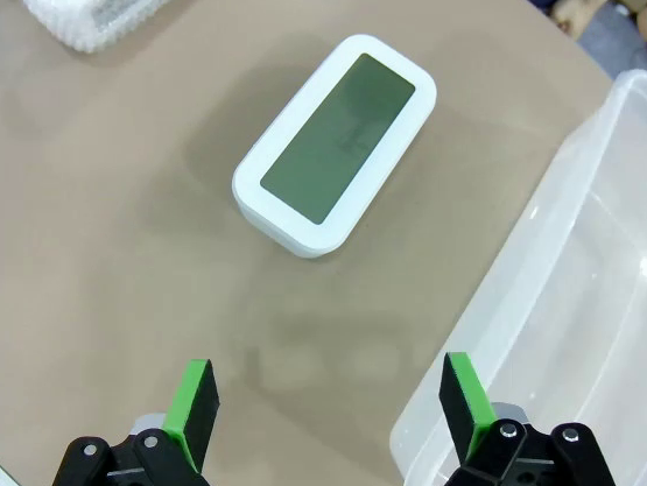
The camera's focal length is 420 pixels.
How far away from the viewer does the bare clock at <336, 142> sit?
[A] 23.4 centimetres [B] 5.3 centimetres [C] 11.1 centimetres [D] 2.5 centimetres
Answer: [A]
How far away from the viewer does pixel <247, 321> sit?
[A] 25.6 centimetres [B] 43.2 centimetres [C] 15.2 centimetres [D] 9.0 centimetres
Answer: [A]
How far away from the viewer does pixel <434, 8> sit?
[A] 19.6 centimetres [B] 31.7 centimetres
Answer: [B]
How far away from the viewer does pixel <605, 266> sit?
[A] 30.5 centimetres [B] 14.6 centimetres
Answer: [A]
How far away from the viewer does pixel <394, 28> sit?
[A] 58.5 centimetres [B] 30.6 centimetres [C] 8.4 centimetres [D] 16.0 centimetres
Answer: [B]
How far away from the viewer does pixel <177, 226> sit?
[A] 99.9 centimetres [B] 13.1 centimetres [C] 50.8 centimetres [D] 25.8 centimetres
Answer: [D]
